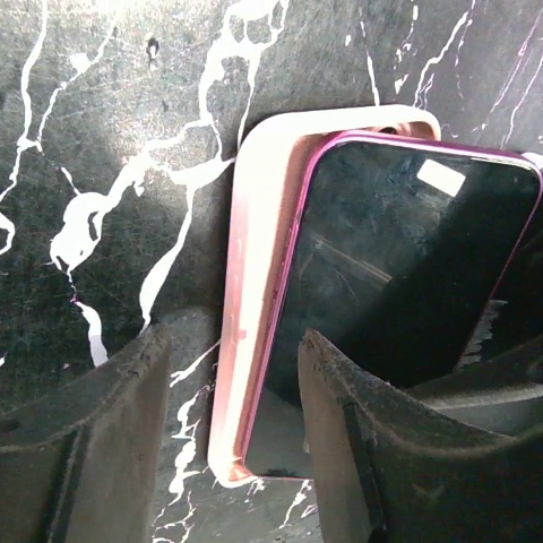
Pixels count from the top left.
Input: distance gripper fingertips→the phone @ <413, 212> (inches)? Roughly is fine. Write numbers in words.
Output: Three inches.
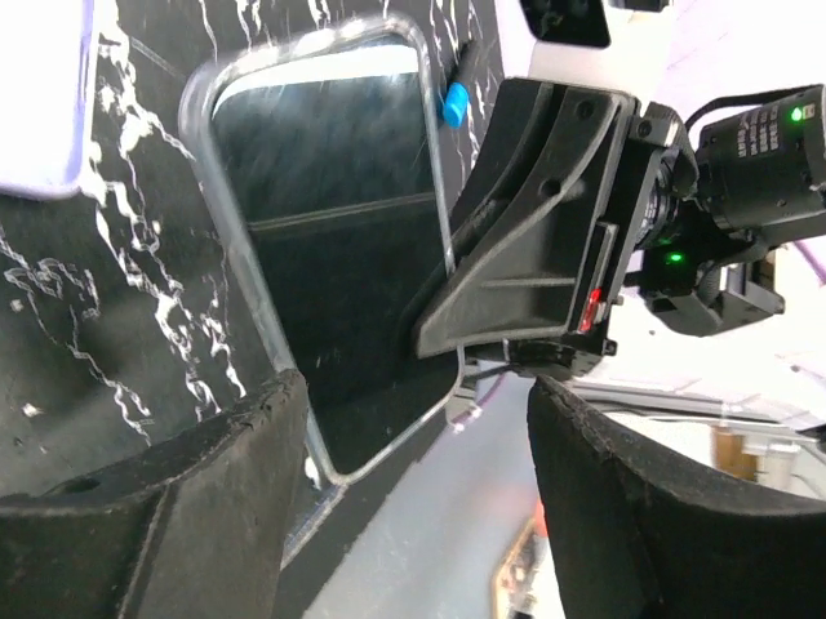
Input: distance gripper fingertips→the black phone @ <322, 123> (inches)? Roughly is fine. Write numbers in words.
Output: Three inches.
